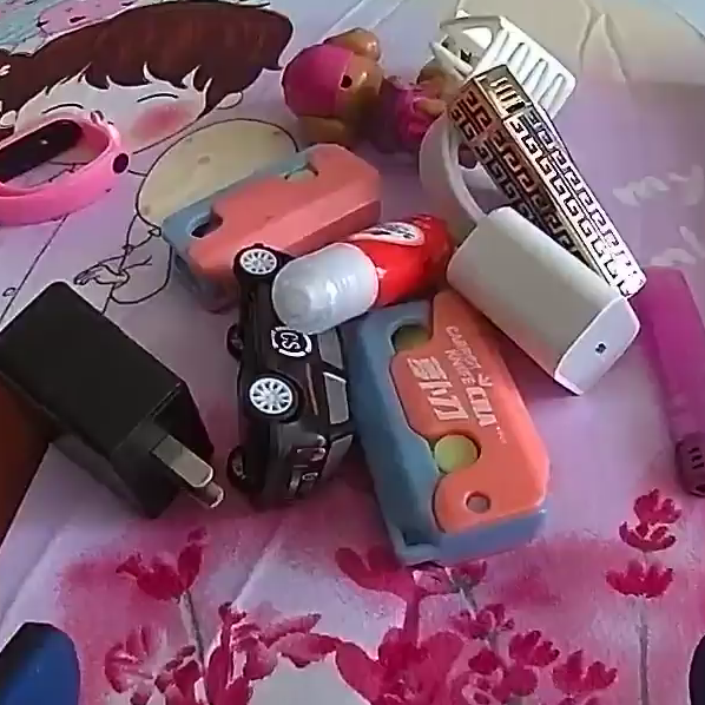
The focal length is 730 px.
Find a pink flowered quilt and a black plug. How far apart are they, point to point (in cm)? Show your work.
Pink flowered quilt: at (384, 676), depth ~ 15.2 cm
Black plug: at (101, 393), depth ~ 15.9 cm
Gap in the image plane ~ 9.0 cm
Depth gap = 15.9 - 15.2 = 0.7 cm
Distance = sqrt(gap in the image plane**2 + depth gap**2) = sqrt(9.0**2 + 0.7**2) = 9.0 cm
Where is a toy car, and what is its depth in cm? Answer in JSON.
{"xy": [284, 393], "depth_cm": 16.4}
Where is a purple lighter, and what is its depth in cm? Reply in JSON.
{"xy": [703, 381], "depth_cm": 19.1}
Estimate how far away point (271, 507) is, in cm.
17.7
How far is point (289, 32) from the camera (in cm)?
31.5
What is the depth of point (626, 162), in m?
0.260
